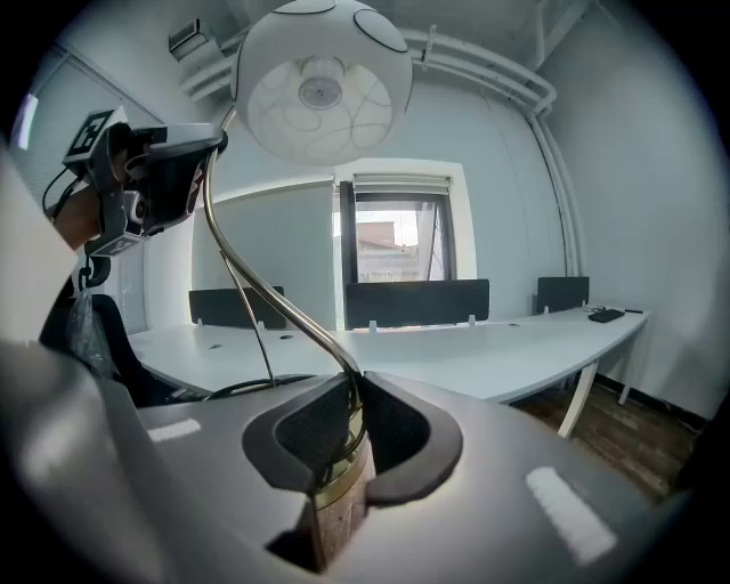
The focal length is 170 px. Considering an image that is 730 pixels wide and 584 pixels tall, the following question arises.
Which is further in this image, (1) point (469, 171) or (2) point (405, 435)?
(1) point (469, 171)

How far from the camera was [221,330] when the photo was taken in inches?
33.86

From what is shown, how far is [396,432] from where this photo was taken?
0.071 m

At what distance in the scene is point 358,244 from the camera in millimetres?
1249

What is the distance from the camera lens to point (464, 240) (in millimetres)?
1002

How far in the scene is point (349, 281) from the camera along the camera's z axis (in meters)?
1.162

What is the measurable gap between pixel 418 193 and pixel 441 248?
45.2 cm

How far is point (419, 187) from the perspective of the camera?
42.76 inches

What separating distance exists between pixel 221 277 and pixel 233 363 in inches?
35.00

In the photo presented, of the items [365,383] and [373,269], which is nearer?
[365,383]

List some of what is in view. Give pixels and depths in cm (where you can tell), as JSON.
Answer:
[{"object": "globe", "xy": [325, 80]}, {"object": "long curved table", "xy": [479, 348], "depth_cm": 54.3}]

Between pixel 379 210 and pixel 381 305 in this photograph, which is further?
pixel 379 210

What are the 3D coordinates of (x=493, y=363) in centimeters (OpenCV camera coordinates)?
(39.5, 22.3, 42.3)

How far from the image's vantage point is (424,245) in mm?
1408

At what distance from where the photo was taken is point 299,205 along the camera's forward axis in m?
1.040

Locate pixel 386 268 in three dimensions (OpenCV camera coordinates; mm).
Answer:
(192, -171, 1378)

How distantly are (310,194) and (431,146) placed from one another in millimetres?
860
